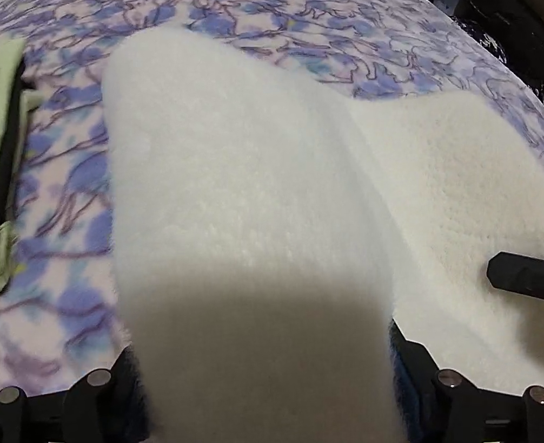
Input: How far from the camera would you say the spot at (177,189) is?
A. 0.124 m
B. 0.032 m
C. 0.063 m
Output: A
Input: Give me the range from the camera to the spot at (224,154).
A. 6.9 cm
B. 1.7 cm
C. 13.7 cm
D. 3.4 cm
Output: C
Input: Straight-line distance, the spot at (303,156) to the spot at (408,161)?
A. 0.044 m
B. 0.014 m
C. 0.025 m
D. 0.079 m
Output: D
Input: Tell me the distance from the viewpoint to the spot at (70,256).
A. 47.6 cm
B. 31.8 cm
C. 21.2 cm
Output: C
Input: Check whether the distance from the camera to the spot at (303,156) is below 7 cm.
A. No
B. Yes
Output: A
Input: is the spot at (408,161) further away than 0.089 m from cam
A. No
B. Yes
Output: B
